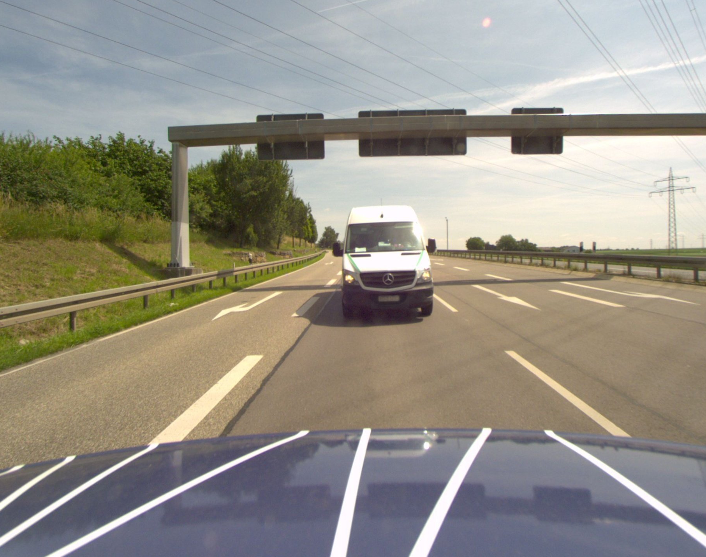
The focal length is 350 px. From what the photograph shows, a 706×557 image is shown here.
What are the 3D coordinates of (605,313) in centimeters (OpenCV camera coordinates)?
(557, 76, 762)

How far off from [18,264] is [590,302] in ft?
50.5

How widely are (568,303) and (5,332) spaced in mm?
11441

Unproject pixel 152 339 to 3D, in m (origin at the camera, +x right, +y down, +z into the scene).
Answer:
(-3.88, 1.17, 7.21)

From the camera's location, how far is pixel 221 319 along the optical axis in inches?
349

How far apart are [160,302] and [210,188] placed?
1596cm

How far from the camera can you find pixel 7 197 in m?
12.4

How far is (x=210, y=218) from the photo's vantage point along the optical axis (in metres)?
24.6

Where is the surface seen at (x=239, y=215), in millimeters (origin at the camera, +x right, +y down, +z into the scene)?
(-8347, -4781, 26536)

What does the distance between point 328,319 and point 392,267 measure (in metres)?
2.09

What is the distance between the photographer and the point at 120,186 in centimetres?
1736

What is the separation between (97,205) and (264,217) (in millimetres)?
12217

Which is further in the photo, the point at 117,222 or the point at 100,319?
the point at 117,222

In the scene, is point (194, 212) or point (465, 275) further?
point (194, 212)

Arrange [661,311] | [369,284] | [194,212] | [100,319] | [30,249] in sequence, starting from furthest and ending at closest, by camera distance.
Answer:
1. [194,212]
2. [30,249]
3. [100,319]
4. [661,311]
5. [369,284]

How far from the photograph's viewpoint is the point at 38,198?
42.0 ft

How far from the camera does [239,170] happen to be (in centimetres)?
2568

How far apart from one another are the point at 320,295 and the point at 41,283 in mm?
7643

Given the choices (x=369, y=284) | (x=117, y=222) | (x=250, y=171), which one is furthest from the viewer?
(x=250, y=171)

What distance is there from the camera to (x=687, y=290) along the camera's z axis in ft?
31.4

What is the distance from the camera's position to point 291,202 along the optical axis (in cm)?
3630

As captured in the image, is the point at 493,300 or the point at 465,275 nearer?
the point at 493,300

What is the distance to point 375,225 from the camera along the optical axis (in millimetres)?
8422
